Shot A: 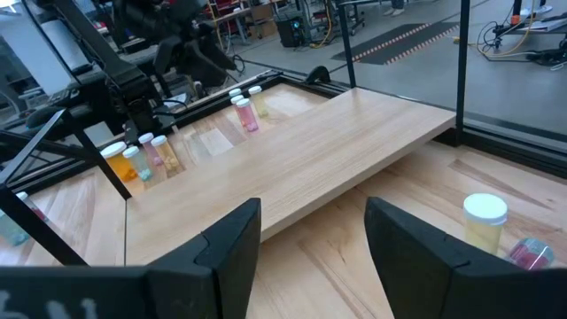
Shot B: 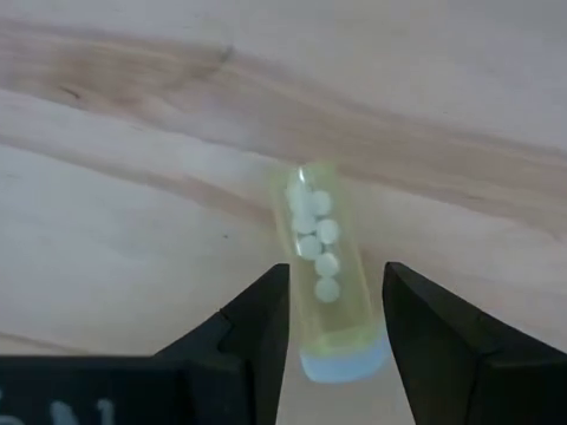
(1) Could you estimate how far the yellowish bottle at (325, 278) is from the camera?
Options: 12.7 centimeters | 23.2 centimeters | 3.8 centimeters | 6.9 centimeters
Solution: 12.7 centimeters
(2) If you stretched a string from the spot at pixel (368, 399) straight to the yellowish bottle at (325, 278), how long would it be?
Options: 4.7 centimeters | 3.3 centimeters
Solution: 4.7 centimeters
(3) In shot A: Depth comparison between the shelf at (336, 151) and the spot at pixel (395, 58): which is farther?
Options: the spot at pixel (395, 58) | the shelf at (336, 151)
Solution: the spot at pixel (395, 58)
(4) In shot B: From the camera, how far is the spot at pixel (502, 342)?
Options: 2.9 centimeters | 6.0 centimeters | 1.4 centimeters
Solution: 6.0 centimeters
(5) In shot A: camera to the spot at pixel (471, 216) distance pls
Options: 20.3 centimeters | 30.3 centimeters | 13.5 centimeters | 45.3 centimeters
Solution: 20.3 centimeters
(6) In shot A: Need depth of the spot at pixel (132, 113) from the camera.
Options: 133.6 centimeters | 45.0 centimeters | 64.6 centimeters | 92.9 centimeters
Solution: 64.6 centimeters
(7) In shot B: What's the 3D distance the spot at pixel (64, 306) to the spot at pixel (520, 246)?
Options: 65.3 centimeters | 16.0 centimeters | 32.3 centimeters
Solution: 16.0 centimeters
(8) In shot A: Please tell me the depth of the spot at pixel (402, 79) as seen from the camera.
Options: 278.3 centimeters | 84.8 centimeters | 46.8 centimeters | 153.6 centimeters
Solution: 278.3 centimeters
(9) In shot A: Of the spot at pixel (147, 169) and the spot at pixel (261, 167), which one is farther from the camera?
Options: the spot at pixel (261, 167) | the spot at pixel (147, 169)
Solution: the spot at pixel (147, 169)
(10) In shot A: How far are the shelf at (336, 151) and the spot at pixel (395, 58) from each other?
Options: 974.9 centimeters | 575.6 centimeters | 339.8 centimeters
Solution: 339.8 centimeters
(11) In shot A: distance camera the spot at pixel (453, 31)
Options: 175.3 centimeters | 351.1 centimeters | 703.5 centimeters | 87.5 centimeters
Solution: 351.1 centimeters
